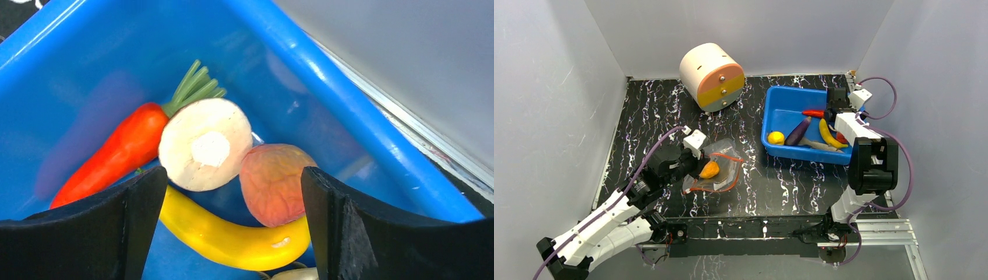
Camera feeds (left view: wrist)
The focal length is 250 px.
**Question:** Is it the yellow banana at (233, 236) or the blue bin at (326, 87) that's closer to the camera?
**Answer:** The blue bin

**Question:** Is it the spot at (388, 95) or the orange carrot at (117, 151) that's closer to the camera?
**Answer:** The orange carrot at (117, 151)

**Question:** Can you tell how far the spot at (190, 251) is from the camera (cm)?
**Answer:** ~22.9 centimetres

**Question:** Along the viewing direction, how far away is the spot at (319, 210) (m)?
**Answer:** ~0.116 metres

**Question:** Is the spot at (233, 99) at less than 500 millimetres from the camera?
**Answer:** Yes

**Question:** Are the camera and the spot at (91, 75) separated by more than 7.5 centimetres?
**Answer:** Yes

